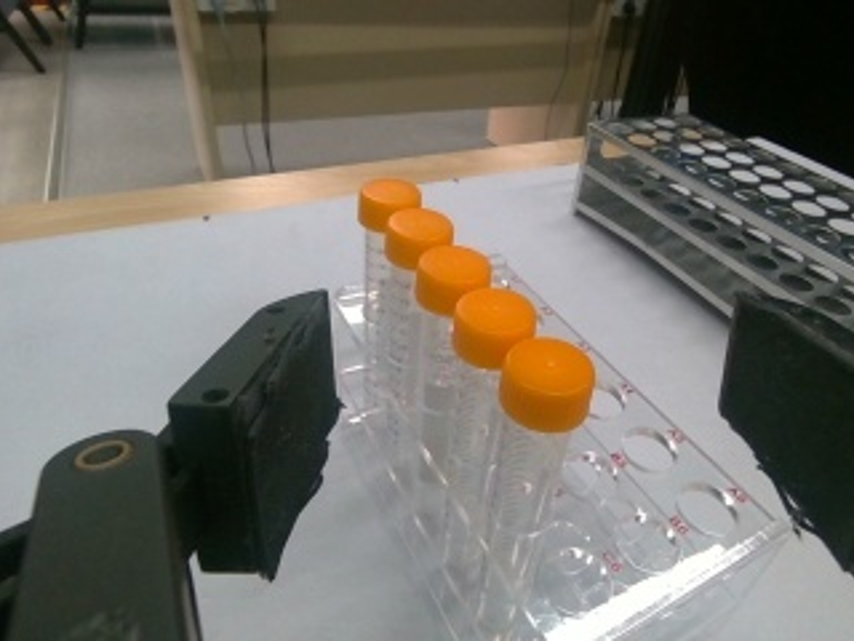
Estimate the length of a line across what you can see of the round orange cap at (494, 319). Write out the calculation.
Physical span ≈ 2.2 cm
Edges: (459, 355), (519, 294)
Span in the image = √((519 − 459)² + (355 − 294)²) = 86 px
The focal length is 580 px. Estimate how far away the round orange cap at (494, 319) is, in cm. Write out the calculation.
Distance from the camera = focal length × physical span / span in the image = 580 × 2.2 / 86 = 14.8 cm
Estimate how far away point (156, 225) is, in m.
0.388
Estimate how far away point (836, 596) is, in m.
0.222
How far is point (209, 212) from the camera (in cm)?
45.0
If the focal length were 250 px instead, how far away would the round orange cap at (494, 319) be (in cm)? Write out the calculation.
Distance from the camera = focal length × physical span / span in the image = 250 × 2.2 / 86 = 6.4 cm
